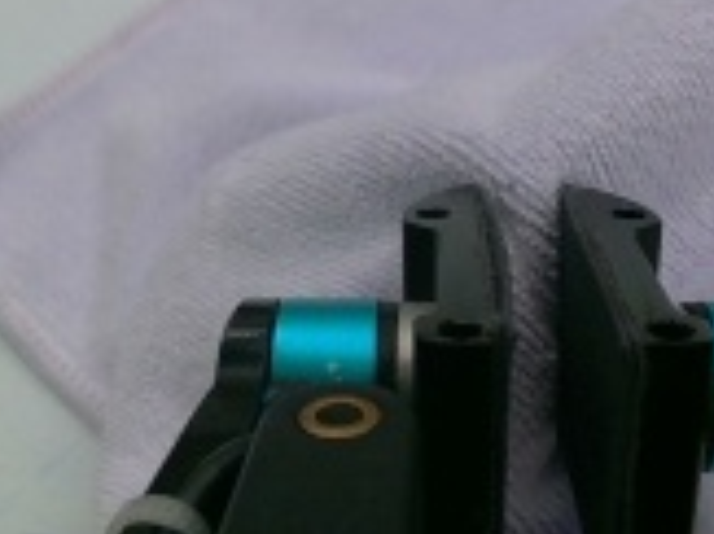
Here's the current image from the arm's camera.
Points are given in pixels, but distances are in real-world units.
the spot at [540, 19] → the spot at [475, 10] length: 16 mm
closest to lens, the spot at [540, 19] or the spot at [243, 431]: the spot at [243, 431]
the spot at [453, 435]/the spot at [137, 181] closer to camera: the spot at [453, 435]
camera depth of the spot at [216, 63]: 231 mm
